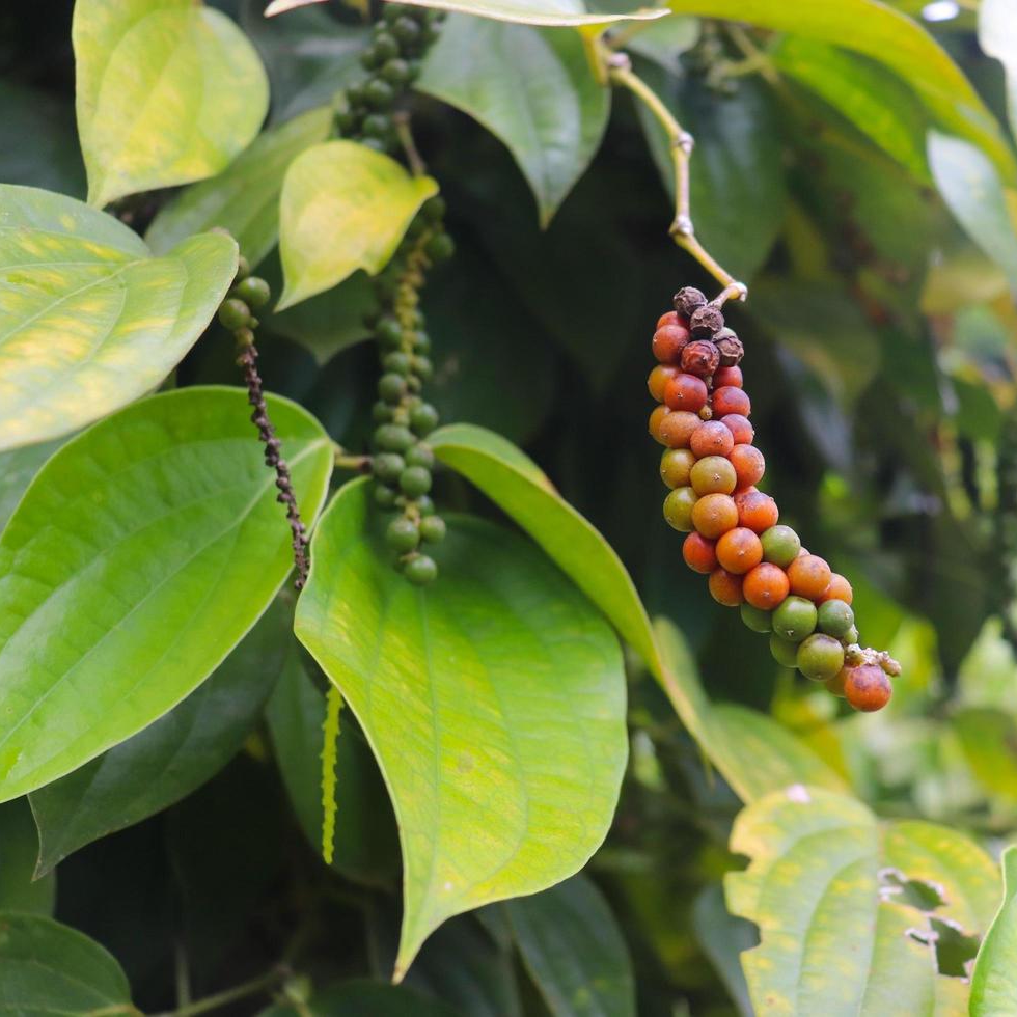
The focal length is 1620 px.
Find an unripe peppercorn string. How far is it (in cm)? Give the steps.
Location: (745, 510)
Endpoints: (659, 318), (854, 708)
Apparent size = √((854 − 659)² + (708 − 318)²) = 436 px
True size ≈ 6.9 cm
Depth = focal length × true size / apparent size = 1620 × 6.9 / 436 = 25.6 cm
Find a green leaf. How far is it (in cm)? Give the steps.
Location: (469, 707)
Endpoints: (363, 483), (542, 884)
Apparent size = √((542 − 363)² + (884 − 483)²) = 439 px
True size ≈ 7.7 cm
Depth = focal length × true size / apparent size = 1620 × 7.7 / 439 = 28.4 cm
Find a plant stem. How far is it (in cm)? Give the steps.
Location: (681, 172)
Endpoints: (623, 54), (726, 301)
Apparent size = √((726 − 623)² + (301 − 54)²) = 268 px
True size ≈ 5.1 cm
Depth = focal length × true size / apparent size = 1620 × 5.1 / 268 = 30.8 cm
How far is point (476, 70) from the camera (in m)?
0.354
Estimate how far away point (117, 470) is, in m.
0.288
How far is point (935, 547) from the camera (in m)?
0.541
